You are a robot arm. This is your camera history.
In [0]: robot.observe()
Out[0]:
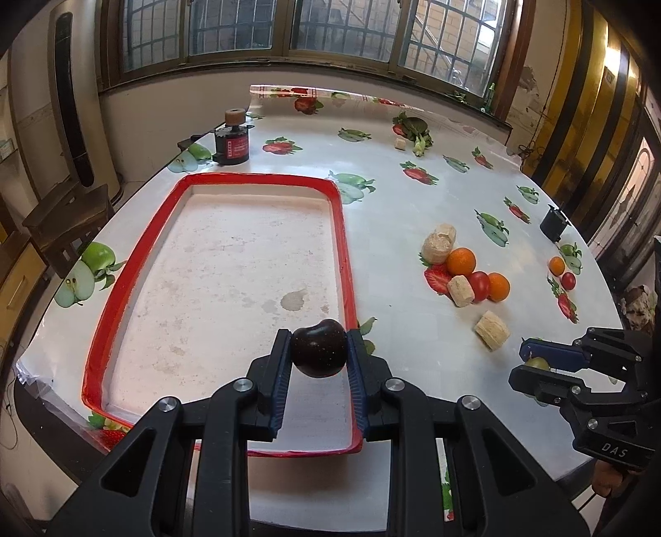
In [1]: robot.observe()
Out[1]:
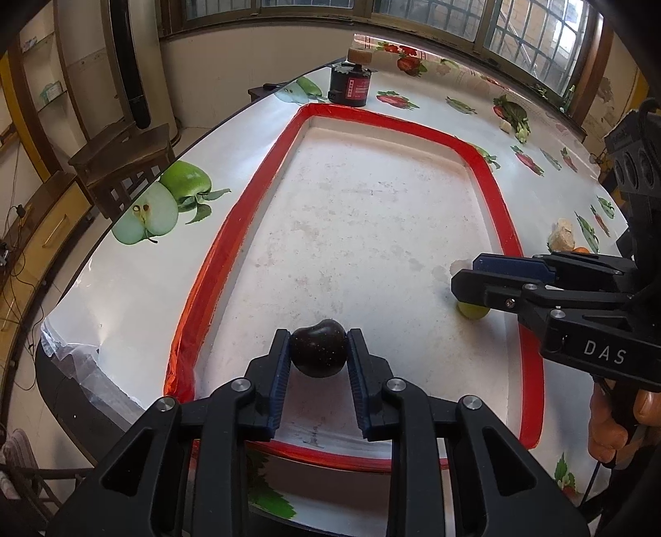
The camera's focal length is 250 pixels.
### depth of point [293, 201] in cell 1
Estimated at 0.191 meters.

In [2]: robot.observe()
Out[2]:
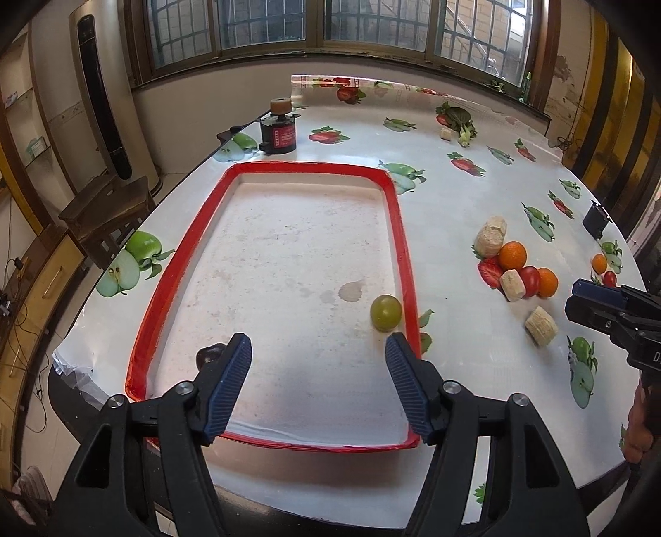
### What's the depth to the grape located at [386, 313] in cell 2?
It's roughly 0.184 meters from the lens.

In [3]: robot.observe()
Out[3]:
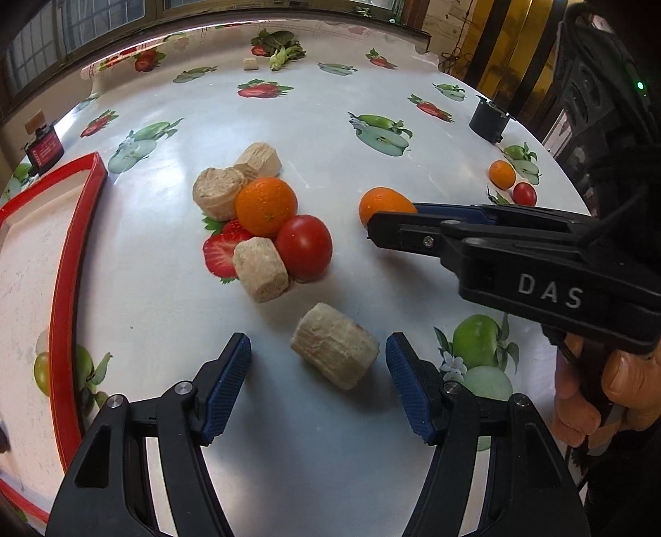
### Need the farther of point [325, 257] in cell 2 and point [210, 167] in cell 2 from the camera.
Point [210, 167] in cell 2 sits farther back.

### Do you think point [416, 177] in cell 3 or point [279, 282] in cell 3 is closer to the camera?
Point [279, 282] in cell 3 is closer to the camera.

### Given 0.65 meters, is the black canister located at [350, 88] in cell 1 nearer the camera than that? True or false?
true

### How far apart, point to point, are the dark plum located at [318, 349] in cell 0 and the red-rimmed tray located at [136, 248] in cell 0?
Looks like 0.211 meters.

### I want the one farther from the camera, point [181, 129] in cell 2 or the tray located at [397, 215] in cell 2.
point [181, 129] in cell 2

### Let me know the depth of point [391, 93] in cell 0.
Looks like 1.085 meters.

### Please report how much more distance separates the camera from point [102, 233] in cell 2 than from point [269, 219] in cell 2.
That's about 0.489 meters.

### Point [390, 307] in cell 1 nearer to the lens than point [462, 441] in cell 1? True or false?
false

